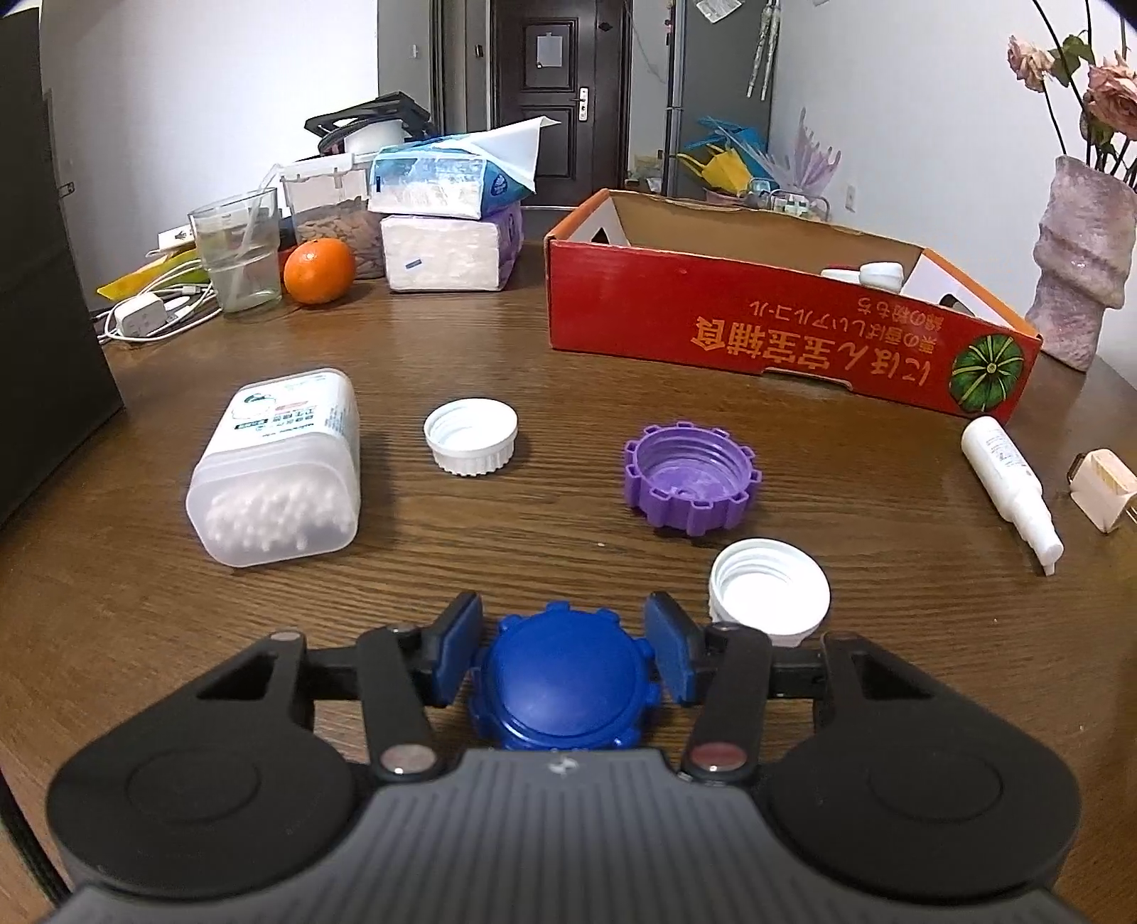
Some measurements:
Input: If this photo were mirrored left to right, would the part of the red box at (x=782, y=320) end up on the right half?
Output: No.
Input: After applying np.flipud to the image, which would appear lower, the blue cap at (x=564, y=686) or the purple cap at (x=693, y=476)?
Output: The purple cap.
